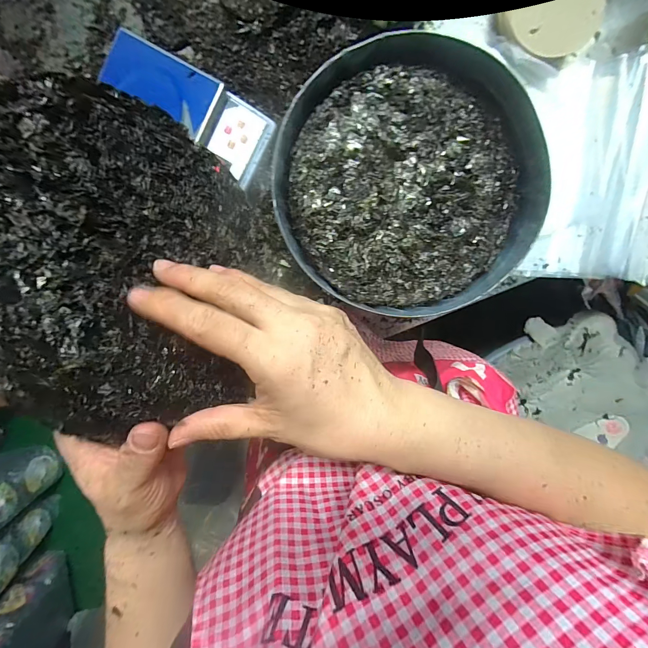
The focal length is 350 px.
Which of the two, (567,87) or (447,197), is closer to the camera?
(447,197)

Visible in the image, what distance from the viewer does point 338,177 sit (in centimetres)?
31.1

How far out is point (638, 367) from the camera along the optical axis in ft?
2.773

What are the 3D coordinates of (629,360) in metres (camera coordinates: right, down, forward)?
(0.730, 0.086, 0.839)

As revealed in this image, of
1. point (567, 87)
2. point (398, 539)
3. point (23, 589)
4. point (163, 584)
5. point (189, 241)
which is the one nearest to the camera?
point (398, 539)

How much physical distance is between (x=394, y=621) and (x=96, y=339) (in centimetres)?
19.8

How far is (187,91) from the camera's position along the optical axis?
0.592 meters

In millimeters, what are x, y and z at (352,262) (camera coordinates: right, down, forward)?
(26, -57, 323)

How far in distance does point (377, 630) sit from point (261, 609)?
0.064 metres

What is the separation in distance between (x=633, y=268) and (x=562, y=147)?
25.9 centimetres

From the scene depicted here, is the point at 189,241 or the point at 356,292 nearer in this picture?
the point at 189,241

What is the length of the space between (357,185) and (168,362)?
0.714 feet

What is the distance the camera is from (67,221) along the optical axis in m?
0.176

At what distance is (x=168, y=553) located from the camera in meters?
0.267

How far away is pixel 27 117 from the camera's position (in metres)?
0.177

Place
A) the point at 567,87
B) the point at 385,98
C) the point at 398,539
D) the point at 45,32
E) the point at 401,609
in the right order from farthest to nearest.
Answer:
1. the point at 45,32
2. the point at 567,87
3. the point at 385,98
4. the point at 398,539
5. the point at 401,609

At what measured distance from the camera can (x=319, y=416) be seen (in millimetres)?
183

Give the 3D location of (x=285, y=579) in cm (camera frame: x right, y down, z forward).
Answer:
(-2.1, 14.2, 19.6)

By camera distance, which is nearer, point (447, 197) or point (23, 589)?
point (447, 197)

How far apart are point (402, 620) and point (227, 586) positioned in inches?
4.29

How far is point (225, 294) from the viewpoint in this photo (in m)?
0.193

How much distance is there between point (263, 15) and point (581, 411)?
109.8 centimetres

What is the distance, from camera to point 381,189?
316 millimetres
